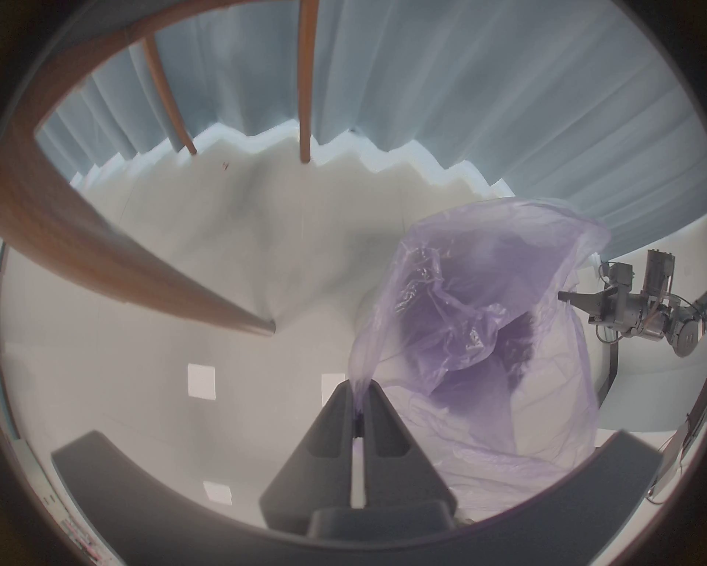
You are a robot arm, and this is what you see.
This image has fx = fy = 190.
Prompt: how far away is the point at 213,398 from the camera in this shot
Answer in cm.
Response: 31.6 centimetres.

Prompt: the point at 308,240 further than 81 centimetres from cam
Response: Nope.

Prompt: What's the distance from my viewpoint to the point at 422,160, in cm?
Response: 54.2 centimetres.

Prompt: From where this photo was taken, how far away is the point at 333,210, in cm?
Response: 43.4 centimetres.

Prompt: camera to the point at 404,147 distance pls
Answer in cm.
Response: 53.3 centimetres.

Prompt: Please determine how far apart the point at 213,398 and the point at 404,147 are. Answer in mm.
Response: 865 millimetres.

